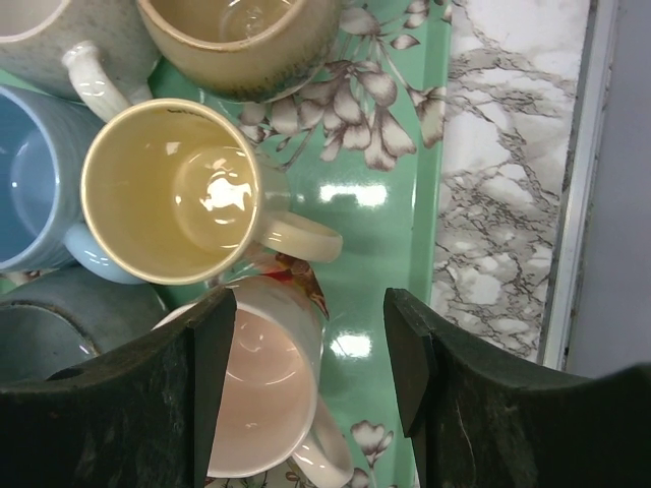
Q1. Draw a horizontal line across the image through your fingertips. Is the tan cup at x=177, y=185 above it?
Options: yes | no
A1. yes

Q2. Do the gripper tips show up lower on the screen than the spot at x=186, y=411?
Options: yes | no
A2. no

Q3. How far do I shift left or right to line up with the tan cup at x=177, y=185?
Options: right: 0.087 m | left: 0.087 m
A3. left: 0.087 m

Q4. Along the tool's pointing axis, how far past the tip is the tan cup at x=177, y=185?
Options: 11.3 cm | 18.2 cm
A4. 11.3 cm

